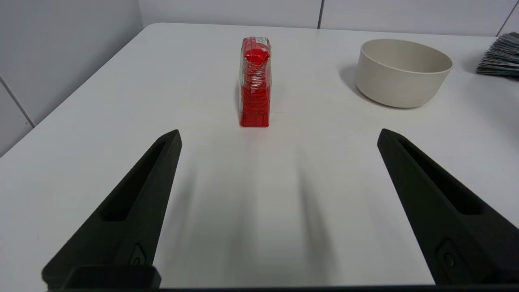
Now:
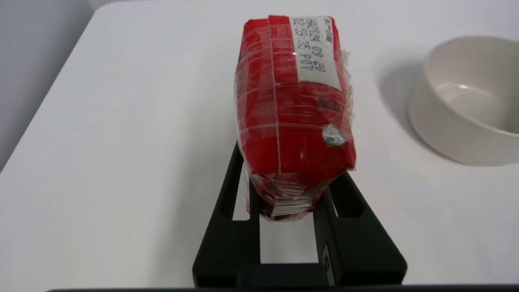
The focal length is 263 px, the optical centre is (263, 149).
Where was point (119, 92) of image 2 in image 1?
[160, 63]
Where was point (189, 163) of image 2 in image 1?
[206, 95]
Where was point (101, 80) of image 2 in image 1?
[148, 57]
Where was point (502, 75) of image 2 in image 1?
[413, 63]
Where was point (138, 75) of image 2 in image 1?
[174, 57]
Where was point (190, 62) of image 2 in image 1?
[211, 53]
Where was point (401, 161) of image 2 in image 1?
[349, 104]
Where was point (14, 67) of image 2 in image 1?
[92, 41]
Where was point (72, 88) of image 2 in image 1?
[126, 59]
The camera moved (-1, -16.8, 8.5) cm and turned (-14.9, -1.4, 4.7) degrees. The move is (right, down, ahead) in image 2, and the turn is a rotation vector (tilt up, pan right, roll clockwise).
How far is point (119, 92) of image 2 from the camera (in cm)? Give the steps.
Same point in image 1: (160, 63)
Lens distortion: small
Without the rotation = (160, 63) rotated by (14.9, 1.4, -4.7) degrees = (144, -10)
Parallax in y = -10 - 92 = -102 px
Pixels from centre = -10 - 149 = -159 px
Depth = (focal length · move down - pixels from centre · move ahead) / parallax = (263 · (-16.8) - (-159) · 8.5) / (-102) = (-4418.4 - (-1351.5)) / (-102) = -3066.9 / (-102) = 30.1 cm
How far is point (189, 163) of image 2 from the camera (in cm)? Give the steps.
Same point in image 1: (206, 95)
Lens distortion: small
Without the rotation = (206, 95) rotated by (14.9, 1.4, -4.7) degrees = (200, 24)
Parallax in y = 24 - 163 = -139 px
Pixels from centre = 24 - 149 = -125 px
Depth = (focal length · move down - pixels from centre · move ahead) / parallax = (263 · (-16.8) - (-125) · 8.5) / (-139) = (-4418.4 - (-1062.5)) / (-139) = -3355.9 / (-139) = 24.1 cm
